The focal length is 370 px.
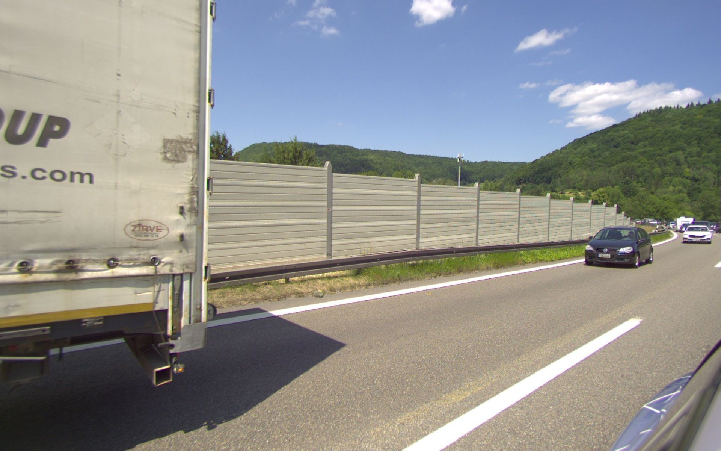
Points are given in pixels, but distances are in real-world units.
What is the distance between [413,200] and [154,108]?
11.5 m

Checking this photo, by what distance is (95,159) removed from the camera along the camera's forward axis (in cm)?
220

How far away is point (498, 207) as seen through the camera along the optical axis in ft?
57.0

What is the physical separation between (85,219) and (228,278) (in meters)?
5.31

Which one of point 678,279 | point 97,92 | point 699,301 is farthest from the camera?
point 678,279

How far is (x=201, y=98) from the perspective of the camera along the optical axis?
8.55ft

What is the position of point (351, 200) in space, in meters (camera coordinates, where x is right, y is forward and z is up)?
(-0.14, 11.56, 0.62)

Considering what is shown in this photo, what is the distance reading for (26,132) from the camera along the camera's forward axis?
6.61 ft

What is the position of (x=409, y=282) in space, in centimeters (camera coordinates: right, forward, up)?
(134, 938, -148)

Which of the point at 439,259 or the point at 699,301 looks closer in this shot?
the point at 699,301

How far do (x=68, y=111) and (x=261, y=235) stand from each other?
7.74 meters

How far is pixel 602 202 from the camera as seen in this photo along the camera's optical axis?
28602 mm

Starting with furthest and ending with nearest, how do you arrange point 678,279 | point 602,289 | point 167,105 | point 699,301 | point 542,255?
point 542,255 → point 678,279 → point 602,289 → point 699,301 → point 167,105

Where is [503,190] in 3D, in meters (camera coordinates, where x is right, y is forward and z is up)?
(6.99, 17.58, 1.41)

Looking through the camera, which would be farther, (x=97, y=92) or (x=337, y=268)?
(x=337, y=268)

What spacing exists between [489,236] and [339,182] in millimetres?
8815

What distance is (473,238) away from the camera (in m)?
16.0

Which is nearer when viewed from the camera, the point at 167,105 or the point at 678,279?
the point at 167,105

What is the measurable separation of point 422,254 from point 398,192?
2.81 m

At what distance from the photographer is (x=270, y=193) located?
9854 mm

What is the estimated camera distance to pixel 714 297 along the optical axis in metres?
7.69

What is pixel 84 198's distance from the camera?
7.10 feet

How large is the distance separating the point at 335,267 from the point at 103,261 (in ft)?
22.2
